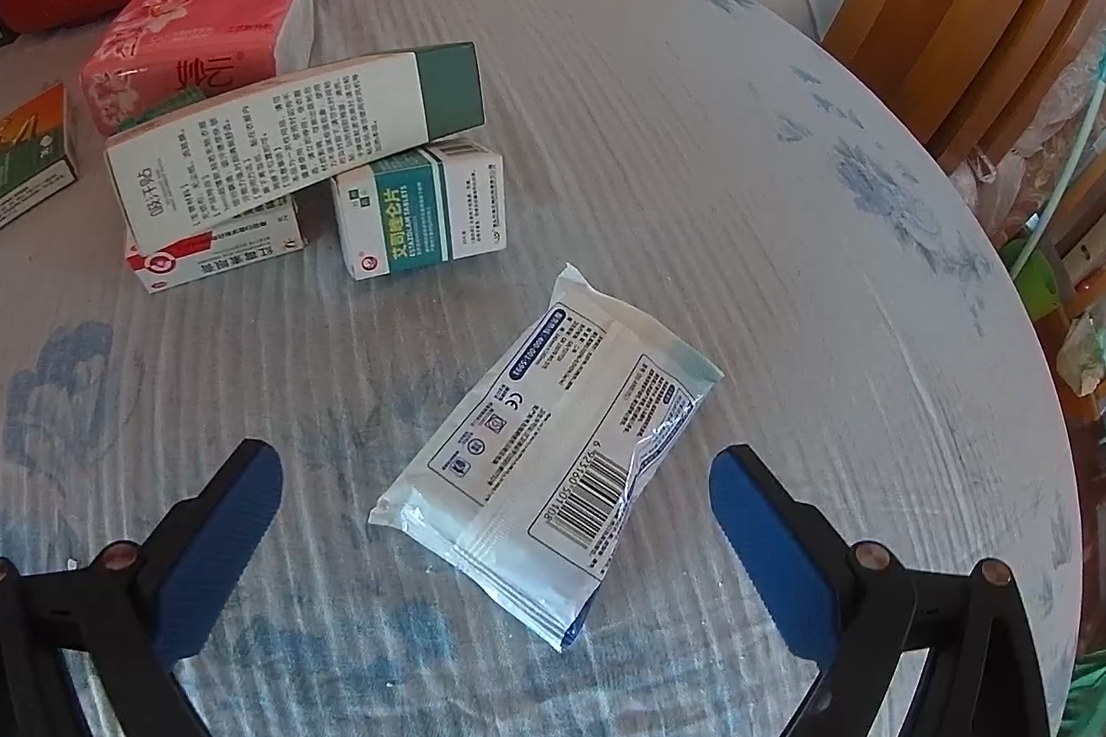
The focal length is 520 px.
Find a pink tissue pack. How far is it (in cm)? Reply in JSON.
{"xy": [185, 44], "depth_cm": 19.2}
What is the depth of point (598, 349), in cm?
17.1
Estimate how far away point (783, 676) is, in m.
0.130
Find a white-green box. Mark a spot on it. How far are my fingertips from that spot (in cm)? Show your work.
Where the fingertips would meet: pixel (496, 440), depth ≈ 12.9 cm
White-green box: pixel (433, 204), depth ≈ 17.4 cm
Ahead = object depth − fingertip depth = 17.4 − 12.9 = 4.5 cm
Right of the fingertips ≈ -2.1 cm
Down from the fingertips ≈ -6.8 cm
Total distance = √(ahead² + right² + down²) = √(4.5² + (-2.1)² + (-6.8)²) = 8.4 cm
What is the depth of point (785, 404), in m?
0.191
